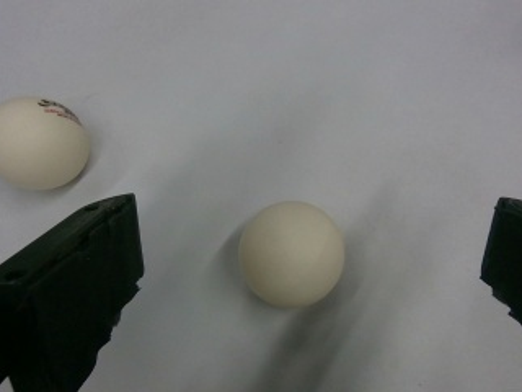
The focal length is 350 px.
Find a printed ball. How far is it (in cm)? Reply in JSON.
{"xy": [33, 142], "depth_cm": 13.7}
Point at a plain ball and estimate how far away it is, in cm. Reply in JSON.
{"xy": [289, 252], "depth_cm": 11.8}
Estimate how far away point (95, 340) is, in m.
0.071
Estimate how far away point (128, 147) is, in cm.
17.3
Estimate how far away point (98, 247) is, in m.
0.073
